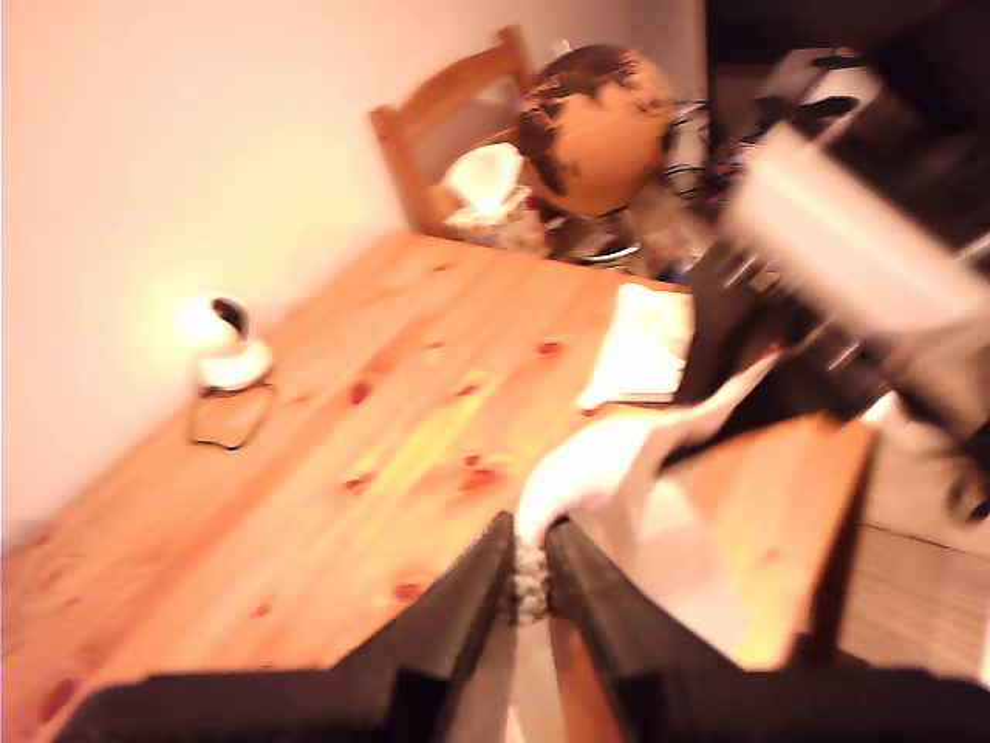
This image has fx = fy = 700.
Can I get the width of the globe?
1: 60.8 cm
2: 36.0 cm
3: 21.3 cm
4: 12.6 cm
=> 3
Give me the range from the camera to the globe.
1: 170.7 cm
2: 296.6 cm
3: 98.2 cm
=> 3
